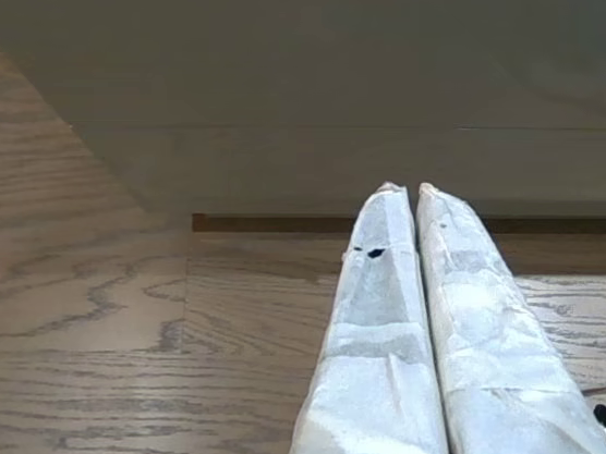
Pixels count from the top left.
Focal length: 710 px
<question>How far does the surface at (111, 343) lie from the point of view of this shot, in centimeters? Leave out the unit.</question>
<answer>92.6</answer>
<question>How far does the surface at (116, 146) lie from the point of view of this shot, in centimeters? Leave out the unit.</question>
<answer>67.2</answer>
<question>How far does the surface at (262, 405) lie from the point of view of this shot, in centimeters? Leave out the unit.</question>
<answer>89.1</answer>
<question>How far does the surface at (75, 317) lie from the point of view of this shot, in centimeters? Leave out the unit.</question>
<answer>94.0</answer>
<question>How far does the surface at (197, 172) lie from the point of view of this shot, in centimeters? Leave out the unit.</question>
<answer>74.8</answer>
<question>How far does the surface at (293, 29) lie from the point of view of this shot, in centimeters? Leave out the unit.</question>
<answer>46.3</answer>
